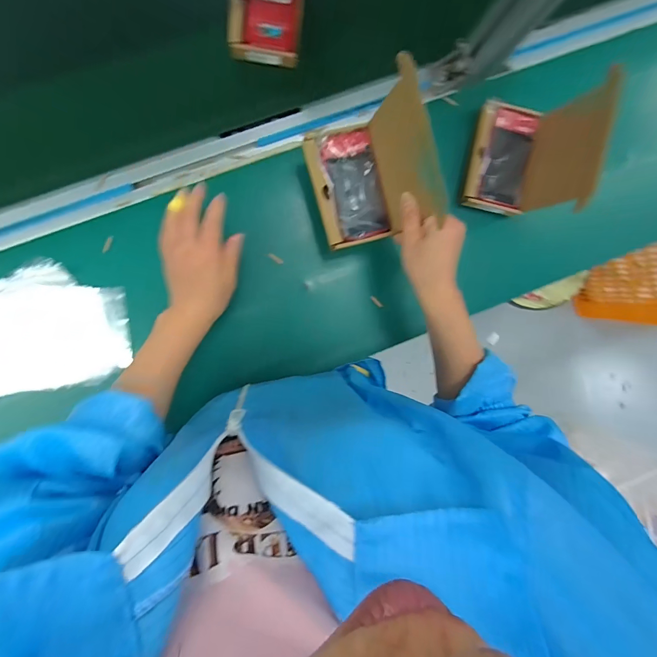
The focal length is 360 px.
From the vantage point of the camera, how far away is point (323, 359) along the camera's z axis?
49.6 centimetres

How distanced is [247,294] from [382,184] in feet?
0.727

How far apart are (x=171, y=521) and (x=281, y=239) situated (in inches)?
15.00

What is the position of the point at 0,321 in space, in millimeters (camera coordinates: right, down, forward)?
(-450, -10, 489)

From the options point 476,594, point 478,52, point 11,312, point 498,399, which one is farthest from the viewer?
point 11,312

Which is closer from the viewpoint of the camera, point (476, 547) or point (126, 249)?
point (476, 547)

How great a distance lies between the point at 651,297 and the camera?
3.974 feet

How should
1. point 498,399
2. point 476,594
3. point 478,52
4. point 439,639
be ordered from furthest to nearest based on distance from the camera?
point 478,52 → point 498,399 → point 476,594 → point 439,639

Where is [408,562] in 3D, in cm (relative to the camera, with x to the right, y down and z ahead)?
(3.8, 11.1, 16.9)

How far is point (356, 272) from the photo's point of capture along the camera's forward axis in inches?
19.56

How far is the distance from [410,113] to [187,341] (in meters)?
0.325

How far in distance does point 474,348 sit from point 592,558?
0.710 ft

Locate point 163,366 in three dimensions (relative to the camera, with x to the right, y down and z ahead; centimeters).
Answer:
(-17.2, 4.0, 37.1)

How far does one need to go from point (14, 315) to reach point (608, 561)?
67.1cm

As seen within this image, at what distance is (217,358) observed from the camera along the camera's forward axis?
46.5 cm

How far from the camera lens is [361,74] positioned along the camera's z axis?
56.3 centimetres

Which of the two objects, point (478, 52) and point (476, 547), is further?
point (478, 52)

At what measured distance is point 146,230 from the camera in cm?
46.7

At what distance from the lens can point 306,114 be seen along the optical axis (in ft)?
1.580

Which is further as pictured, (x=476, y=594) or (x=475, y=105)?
(x=475, y=105)

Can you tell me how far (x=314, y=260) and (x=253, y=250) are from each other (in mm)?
82

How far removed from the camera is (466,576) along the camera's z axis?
0.161 m

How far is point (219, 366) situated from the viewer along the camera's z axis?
0.465 m
